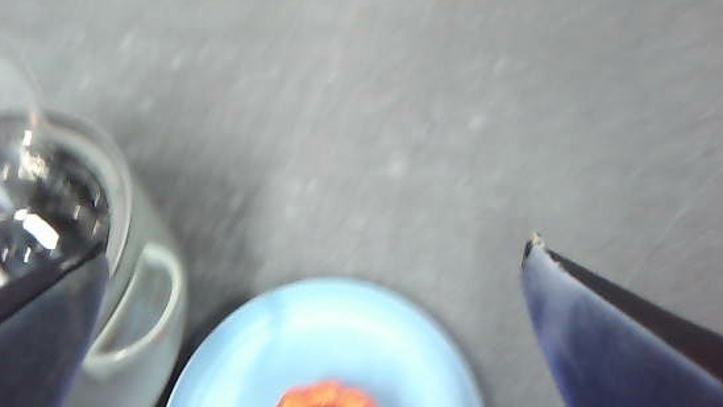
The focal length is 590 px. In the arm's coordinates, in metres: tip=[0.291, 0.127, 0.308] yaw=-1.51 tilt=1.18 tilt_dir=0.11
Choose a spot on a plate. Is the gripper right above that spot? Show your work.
Plate: at (411, 356)
Where the gripper would land: below the image
Gap right in the image ≈ 0.038 m
Gap up in the image ≈ 0.112 m
Image right, in the arm's axes = (cos(yaw), sin(yaw)) = (cos(-1.51), sin(-1.51)) = (0.061, -0.998)
Image up, in the arm's axes = (-sin(yaw), cos(yaw)) = (0.998, 0.061)
Move = gap right × image right + gap up × image up = 0.038 × (0.061, -0.998) + 0.112 × (0.998, 0.061) = (0.114, -0.031) m
New position = tip + move = (0.291, 0.127) + (0.114, -0.031) = (0.405, 0.096) m
Length of the move = √(0.114² + (-0.031)²) = 0.118 m
Lined up (within 0.02 m)? 0.118 ≥ 0.02, so no
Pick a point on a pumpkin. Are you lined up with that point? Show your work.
Pumpkin: at (325, 397)
Where the gripper would land: below the image
Gap right in the image ≈ -0.016 m
Gap up in the image ≈ 0.067 m
Image right, in the arm's axes = (cos(yaw), sin(yaw)) = (cos(-1.51), sin(-1.51)) = (0.061, -0.998)
Image up, in the arm's axes = (-sin(yaw), cos(yaw)) = (0.998, 0.061)
Move = gap right × image right + gap up × image up = -0.016 × (0.061, -0.998) + 0.067 × (0.998, 0.061) = (0.066, 0.020) m
New position = tip + move = (0.291, 0.127) + (0.066, 0.020) = (0.357, 0.147) m
Length of the move = √(0.066² + 0.020²) = 0.069 m
Lined up (within 0.02 m)? 0.069 ≥ 0.02, so no
